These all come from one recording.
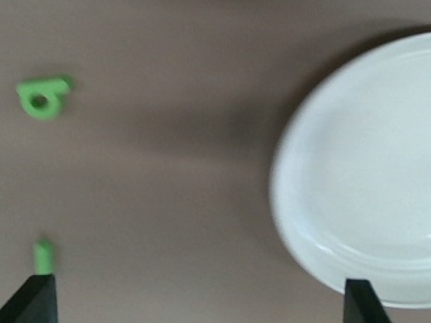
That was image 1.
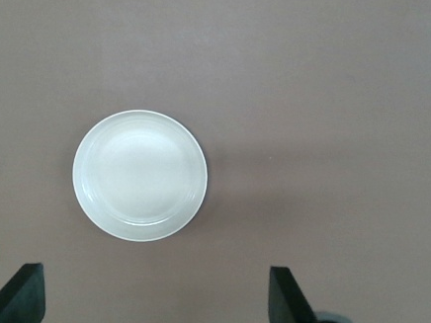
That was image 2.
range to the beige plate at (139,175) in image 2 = 58 centimetres
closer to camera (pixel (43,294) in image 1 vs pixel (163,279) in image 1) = Pixel (43,294) in image 1
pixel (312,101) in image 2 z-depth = 58 centimetres
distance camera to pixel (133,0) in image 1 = 28 centimetres
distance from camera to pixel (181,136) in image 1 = 32 centimetres
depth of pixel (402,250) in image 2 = 62 centimetres
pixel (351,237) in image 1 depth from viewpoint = 34 centimetres
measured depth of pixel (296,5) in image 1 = 27 centimetres
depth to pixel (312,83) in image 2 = 57 centimetres
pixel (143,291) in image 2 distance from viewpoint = 62 centimetres
